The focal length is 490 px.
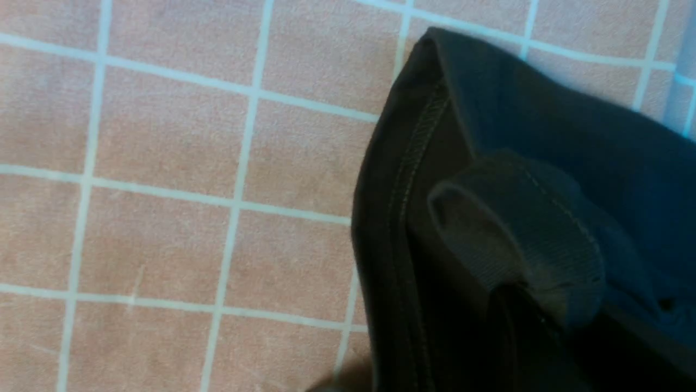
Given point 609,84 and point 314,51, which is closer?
point 314,51

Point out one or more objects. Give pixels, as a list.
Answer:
- long-sleeved shirt [489,218]

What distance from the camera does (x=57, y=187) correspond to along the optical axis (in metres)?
0.162

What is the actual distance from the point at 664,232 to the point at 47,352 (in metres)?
0.239

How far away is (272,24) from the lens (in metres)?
0.168

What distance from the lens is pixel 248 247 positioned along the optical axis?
180mm

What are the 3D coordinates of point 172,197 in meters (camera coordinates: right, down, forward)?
(-0.062, -0.001, 0.171)

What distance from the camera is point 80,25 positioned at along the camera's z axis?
0.508ft

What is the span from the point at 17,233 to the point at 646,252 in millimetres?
234

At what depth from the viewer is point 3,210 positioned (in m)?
0.160

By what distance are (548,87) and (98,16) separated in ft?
0.529

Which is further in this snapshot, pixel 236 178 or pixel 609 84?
pixel 609 84

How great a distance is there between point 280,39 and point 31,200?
0.098 m

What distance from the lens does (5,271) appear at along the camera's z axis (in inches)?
6.43

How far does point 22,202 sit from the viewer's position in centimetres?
16.1

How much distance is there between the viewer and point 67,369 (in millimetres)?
174

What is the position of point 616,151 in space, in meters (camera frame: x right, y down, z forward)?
(0.106, -0.020, 0.196)
